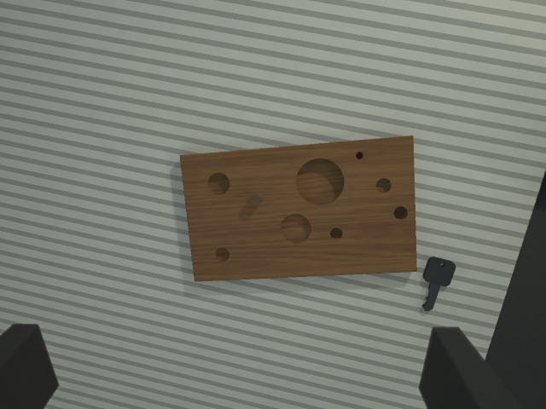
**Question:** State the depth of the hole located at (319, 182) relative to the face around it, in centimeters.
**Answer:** 0.8

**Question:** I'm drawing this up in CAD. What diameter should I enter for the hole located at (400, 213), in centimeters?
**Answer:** 1.1

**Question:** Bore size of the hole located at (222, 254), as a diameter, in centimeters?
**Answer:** 1.2

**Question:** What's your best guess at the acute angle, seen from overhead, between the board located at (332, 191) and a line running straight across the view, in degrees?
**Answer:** 5

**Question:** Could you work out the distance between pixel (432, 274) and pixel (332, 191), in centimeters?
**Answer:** 10.7

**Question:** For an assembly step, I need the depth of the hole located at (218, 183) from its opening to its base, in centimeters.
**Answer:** 0.6

